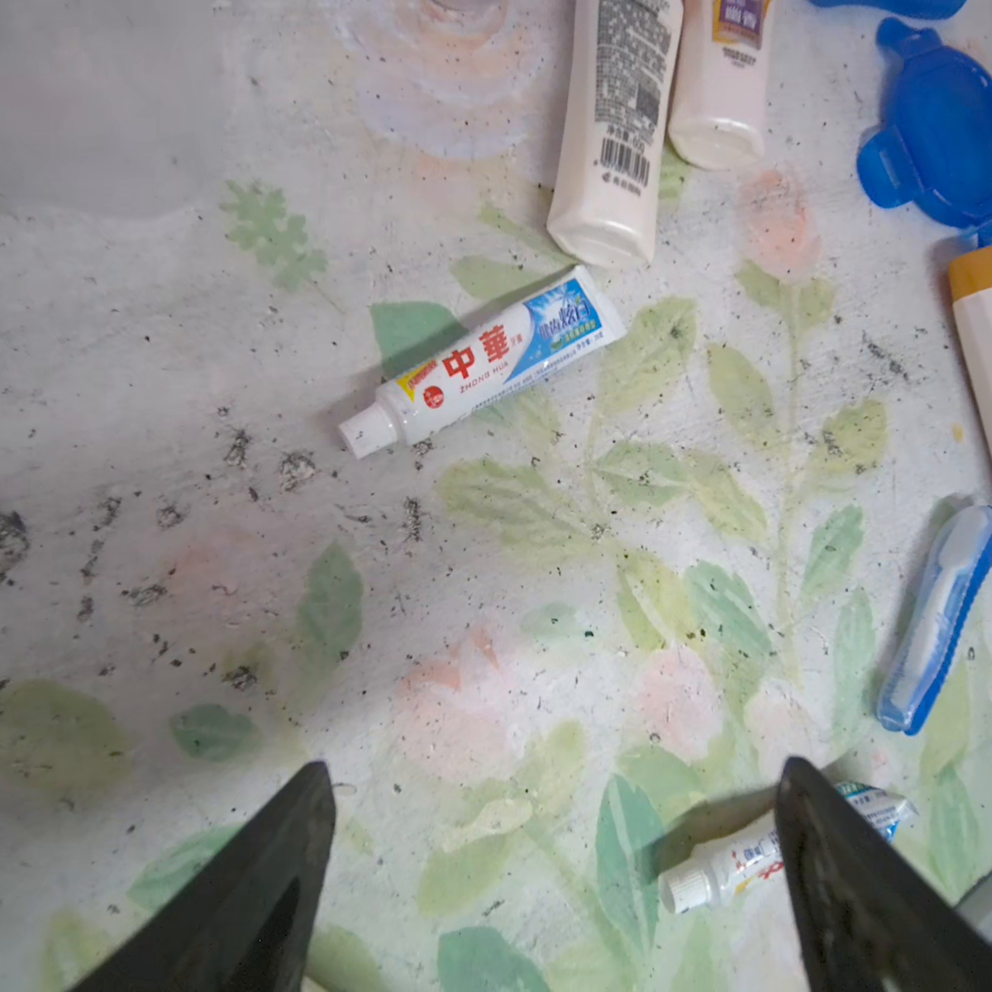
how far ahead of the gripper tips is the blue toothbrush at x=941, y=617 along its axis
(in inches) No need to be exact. Around 5 in to go.
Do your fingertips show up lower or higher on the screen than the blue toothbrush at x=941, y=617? In the image, the fingertips appear lower than the blue toothbrush at x=941, y=617.
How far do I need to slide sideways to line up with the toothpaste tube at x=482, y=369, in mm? It's 25 mm left.
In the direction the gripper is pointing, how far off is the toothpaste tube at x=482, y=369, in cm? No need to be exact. Roughly 10 cm.
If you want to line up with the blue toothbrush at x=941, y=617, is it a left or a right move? I'm going with right.
